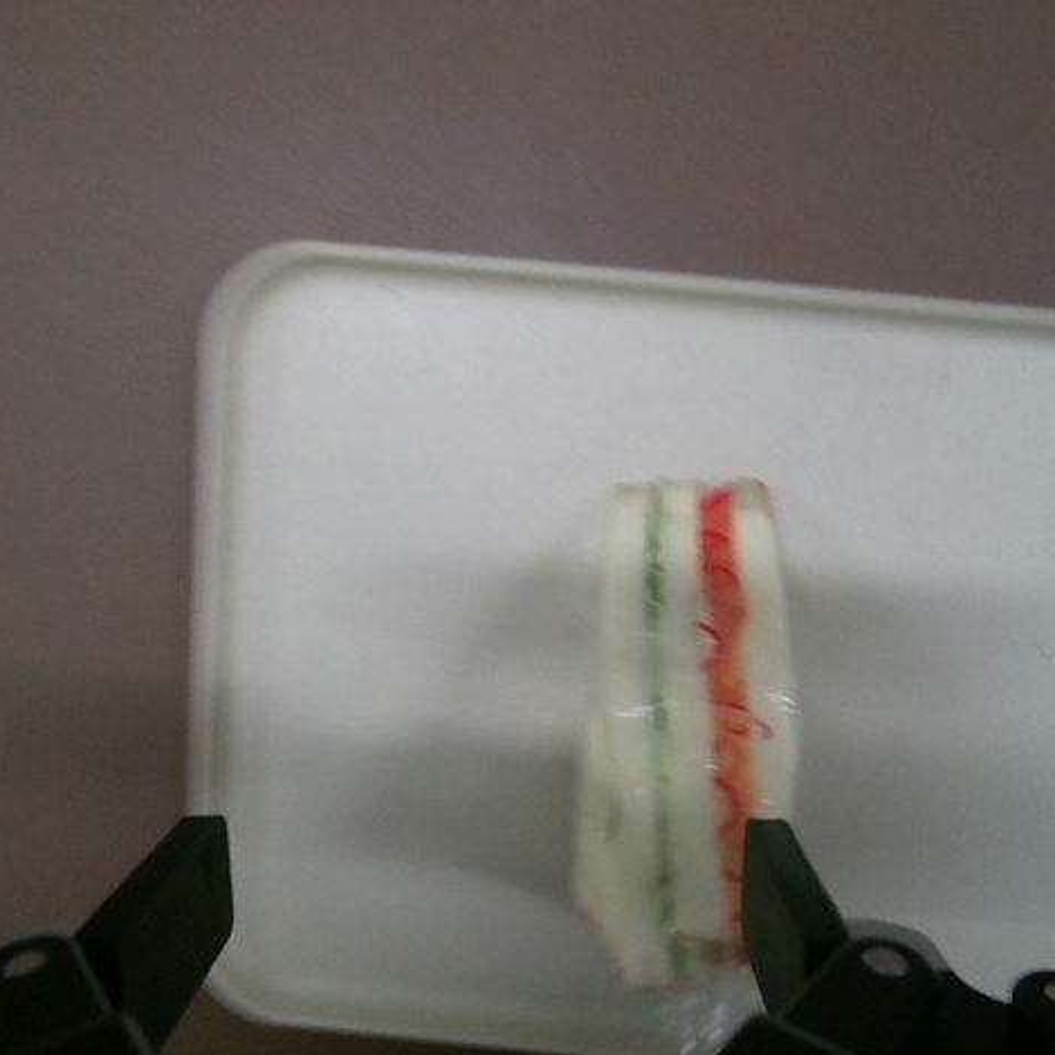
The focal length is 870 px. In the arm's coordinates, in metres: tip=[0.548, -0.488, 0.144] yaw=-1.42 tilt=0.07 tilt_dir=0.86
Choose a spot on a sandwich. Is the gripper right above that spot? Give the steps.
Sandwich: pixel (692, 719)
Going straight down, the gripper lands at: (537, 658)
Gap right in the image ≈ 0.044 m
Gap up in the image ≈ -0.001 m
Image right, in the arm's axes = (cos(yaw), sin(yaw)) = (cos(-1.42), sin(-1.42)) = (0.150, -0.989)
Image up, in the arm's axes = (-sin(yaw), cos(yaw)) = (0.989, 0.150)
Move = gap right · image right + gap up · image up = 0.044 · (0.150, -0.989) + (-0.001) · (0.989, 0.150) = (0.006, -0.044) m
Goal = tip + move = (0.548, -0.488) + (0.006, -0.044) = (0.554, -0.532) m
Length of the move = √(0.006² + (-0.044)²) = 0.044 m
Lined up (within 0.02 m)? 0.044 ≥ 0.02, so no
